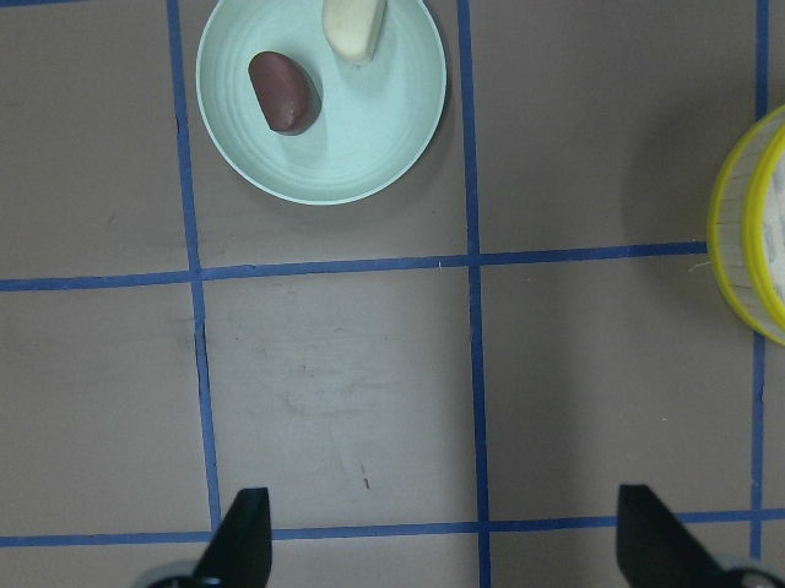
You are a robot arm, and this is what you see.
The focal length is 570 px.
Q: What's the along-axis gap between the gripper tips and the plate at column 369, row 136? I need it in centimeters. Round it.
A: About 33 cm
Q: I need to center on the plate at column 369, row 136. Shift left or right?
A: Left
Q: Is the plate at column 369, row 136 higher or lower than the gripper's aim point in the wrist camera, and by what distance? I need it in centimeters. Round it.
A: Up by 16 cm
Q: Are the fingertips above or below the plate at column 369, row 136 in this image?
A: Below
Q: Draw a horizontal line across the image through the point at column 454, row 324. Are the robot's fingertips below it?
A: Yes
